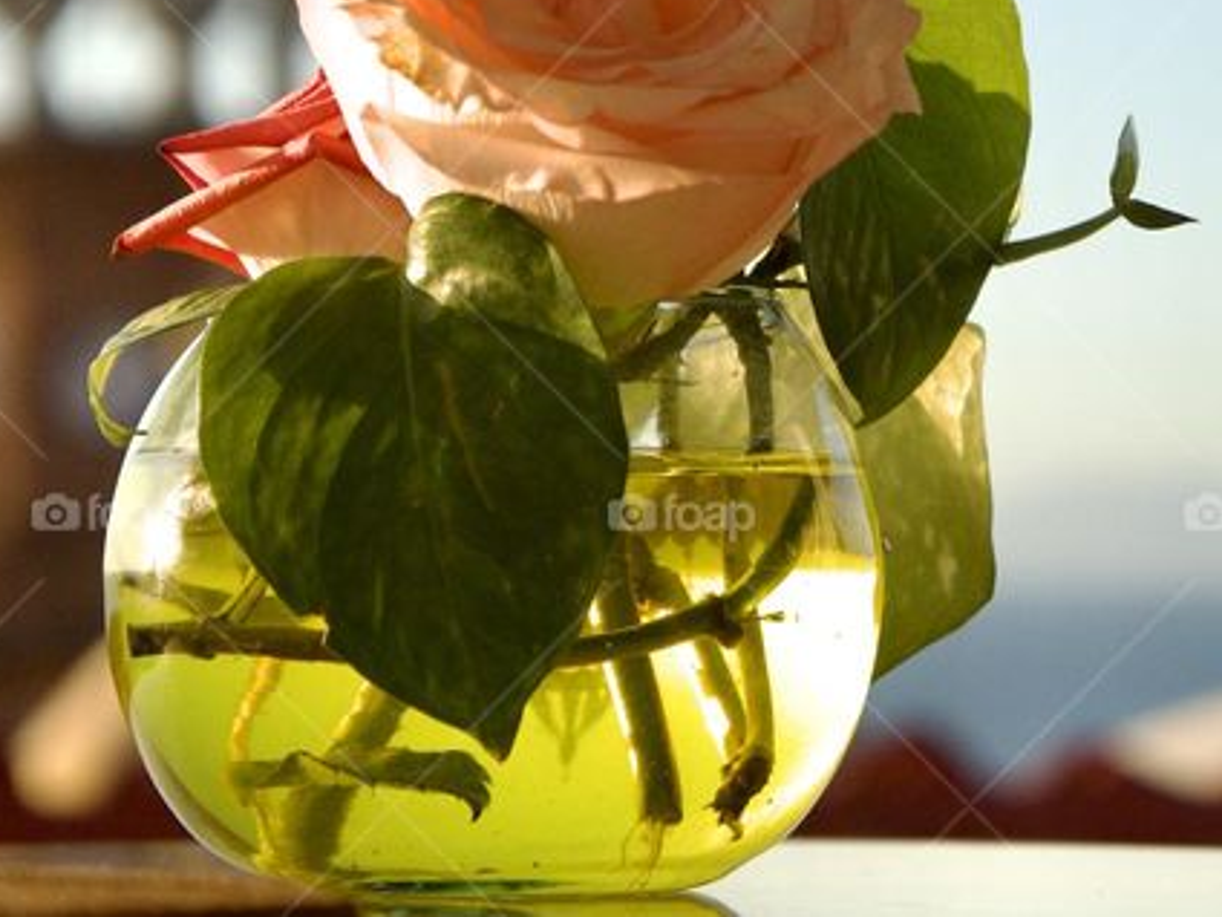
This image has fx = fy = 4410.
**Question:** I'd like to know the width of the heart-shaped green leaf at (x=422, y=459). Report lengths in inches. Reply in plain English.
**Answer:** 2.0 inches wide.

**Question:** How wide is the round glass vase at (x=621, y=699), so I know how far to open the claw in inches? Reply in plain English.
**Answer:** Something like 4.1 inches.

